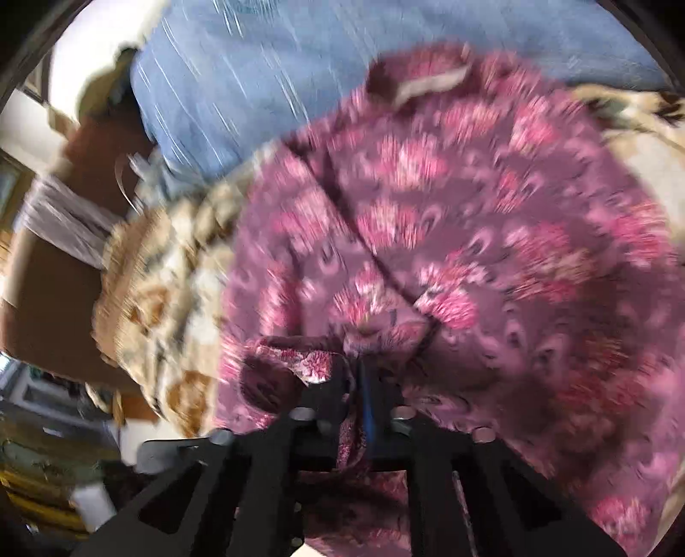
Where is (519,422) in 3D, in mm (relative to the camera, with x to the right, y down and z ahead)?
(91, 68, 105)

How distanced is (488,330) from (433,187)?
0.359 ft

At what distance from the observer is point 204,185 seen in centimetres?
43.1

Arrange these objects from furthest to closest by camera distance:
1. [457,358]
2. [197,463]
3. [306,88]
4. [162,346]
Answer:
[162,346], [306,88], [457,358], [197,463]

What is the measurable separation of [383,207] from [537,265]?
12.1 centimetres

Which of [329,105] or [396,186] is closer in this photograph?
[396,186]

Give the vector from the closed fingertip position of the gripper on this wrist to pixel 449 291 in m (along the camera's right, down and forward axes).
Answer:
(0.059, -0.038, 0.018)

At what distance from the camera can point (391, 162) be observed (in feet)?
0.673

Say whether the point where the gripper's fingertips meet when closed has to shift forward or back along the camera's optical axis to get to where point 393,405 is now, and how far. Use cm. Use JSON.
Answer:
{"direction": "back", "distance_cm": 4.6}

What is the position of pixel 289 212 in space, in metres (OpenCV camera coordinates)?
(-0.051, -0.071, 0.221)

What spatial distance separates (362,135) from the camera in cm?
23.7

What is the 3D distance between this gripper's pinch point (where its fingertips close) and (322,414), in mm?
52

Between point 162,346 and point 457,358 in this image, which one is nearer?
point 457,358

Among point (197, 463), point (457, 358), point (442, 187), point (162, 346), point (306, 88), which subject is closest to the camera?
point (197, 463)

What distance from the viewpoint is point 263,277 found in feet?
0.681

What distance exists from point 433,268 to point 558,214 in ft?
0.300

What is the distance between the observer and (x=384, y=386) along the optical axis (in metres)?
0.094

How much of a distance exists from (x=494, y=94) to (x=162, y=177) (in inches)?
25.25

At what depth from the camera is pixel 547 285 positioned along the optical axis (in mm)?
117

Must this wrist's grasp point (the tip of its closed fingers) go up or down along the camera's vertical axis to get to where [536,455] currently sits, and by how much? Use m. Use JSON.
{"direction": "down", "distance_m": 0.049}

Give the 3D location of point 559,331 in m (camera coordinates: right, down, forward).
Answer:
(0.115, 0.021, 0.108)

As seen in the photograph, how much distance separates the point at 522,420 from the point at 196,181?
60.5 centimetres

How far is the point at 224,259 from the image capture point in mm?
300

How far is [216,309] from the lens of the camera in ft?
0.930

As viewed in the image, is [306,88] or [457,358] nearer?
[457,358]

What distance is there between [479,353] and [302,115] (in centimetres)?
35.2

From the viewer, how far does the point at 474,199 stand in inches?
6.18
